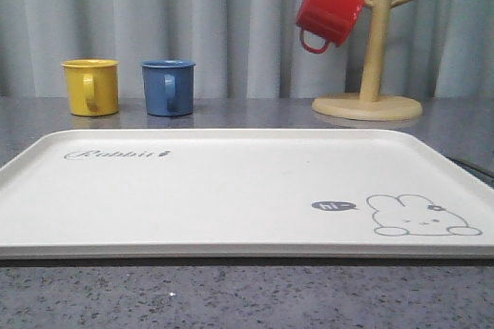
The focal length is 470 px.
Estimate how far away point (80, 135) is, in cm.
50.2
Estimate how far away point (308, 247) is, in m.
0.263
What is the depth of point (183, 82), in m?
0.624
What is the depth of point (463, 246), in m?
0.264
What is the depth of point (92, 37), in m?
0.806
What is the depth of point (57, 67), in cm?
75.5
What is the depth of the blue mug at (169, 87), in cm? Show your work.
Endpoints: (145, 87), (193, 87)
Actual size: about 6.4 cm
Size in the image = 193 - 145 = 48 px
Depth = focal length * actual size / size in the image = 470 * 6.4 / 48 = 62.7 cm
